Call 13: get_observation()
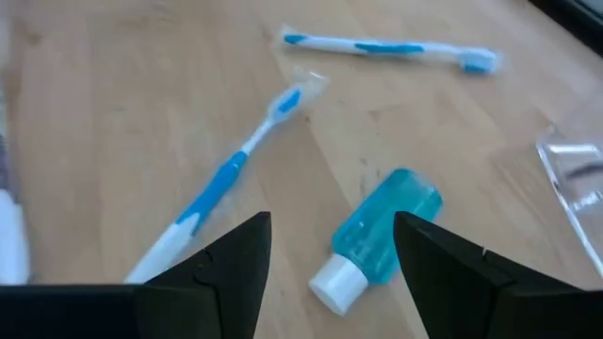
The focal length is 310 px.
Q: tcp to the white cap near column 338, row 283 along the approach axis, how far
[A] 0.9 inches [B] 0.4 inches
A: [A]
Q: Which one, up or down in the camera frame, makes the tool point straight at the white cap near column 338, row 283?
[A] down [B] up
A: [A]
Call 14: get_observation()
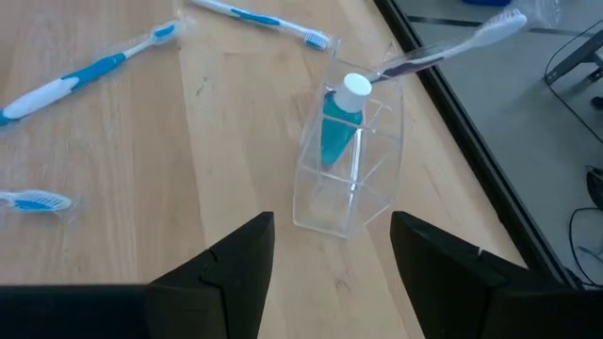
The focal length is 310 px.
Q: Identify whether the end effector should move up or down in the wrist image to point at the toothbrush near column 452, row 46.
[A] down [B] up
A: [B]
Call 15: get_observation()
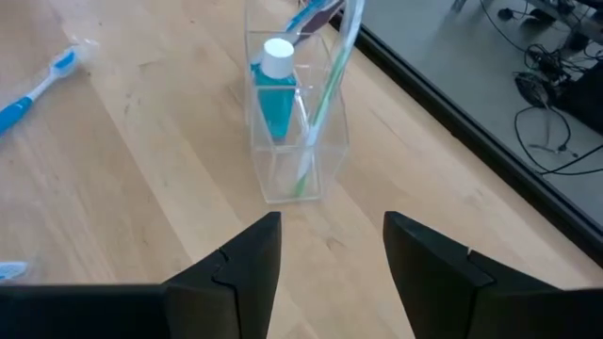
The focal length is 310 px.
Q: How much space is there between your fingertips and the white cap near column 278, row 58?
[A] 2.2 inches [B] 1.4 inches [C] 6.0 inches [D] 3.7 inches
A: [C]
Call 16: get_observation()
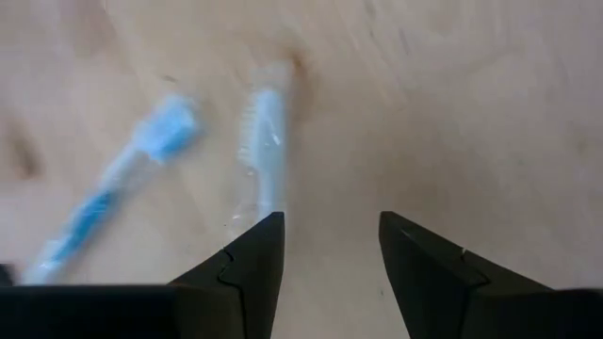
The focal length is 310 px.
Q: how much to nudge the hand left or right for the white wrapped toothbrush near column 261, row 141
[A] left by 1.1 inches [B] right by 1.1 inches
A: [A]
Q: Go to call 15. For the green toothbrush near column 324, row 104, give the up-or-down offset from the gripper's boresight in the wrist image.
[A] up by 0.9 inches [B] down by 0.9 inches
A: [A]
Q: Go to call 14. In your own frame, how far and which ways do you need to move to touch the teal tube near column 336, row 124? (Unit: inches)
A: right by 0.7 inches, then up by 0.1 inches, then forward by 6.0 inches
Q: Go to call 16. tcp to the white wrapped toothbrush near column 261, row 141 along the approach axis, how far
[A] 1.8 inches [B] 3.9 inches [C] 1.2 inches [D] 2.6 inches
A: [C]
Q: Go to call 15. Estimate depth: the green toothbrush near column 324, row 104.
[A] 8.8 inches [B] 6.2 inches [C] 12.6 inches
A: [A]
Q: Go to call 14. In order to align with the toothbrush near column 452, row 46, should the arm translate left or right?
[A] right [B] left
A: [A]
